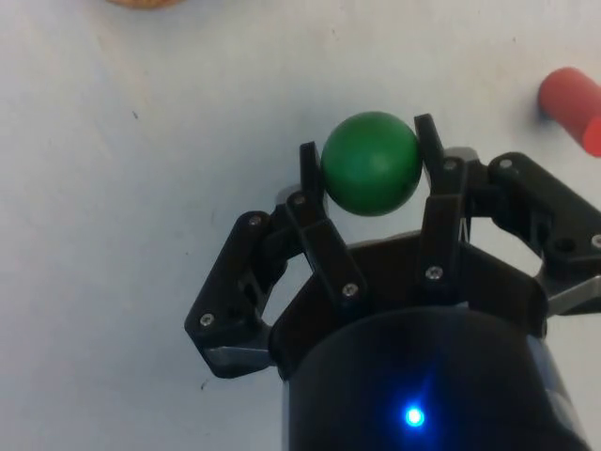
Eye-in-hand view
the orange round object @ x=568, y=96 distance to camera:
31.4 cm
